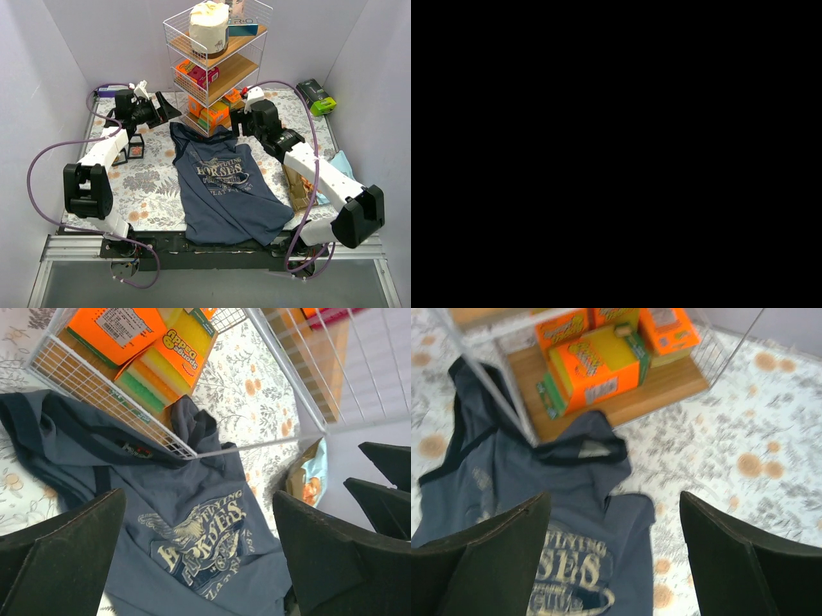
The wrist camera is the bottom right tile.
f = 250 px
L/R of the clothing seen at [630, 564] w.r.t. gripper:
right
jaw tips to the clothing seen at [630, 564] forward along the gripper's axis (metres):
0.034
